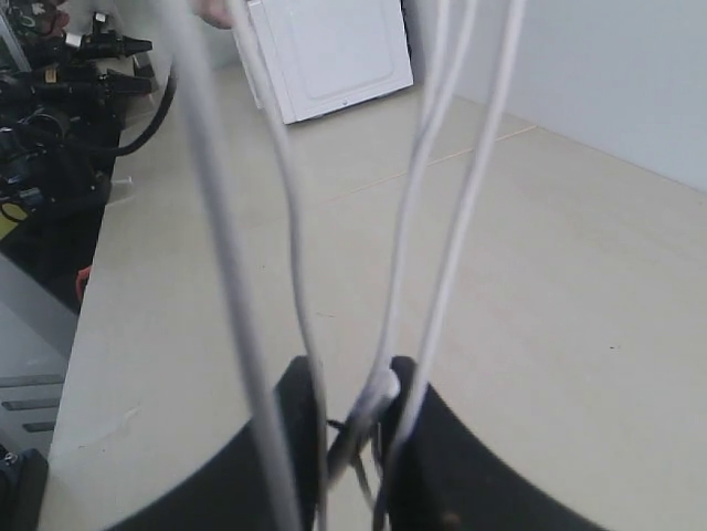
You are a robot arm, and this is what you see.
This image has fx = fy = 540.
Prompt: How much farther from the camera is the surface at (24, 227) than the surface at (341, 512) in m? Leave out the unit.
Response: 0.789

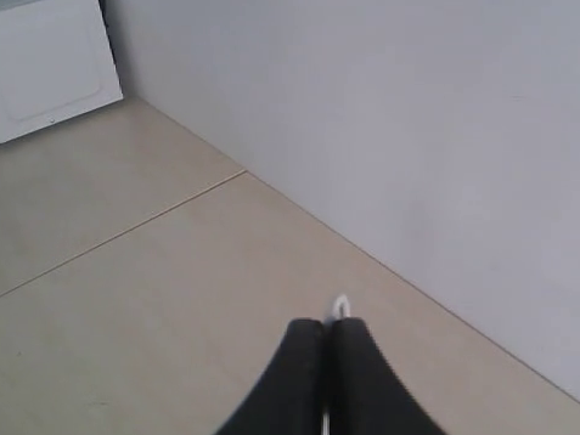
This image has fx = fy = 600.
Prompt: How much farther from the camera is the surface at (246, 23) than the surface at (185, 413) in m? Leave out the unit.
Response: 0.124

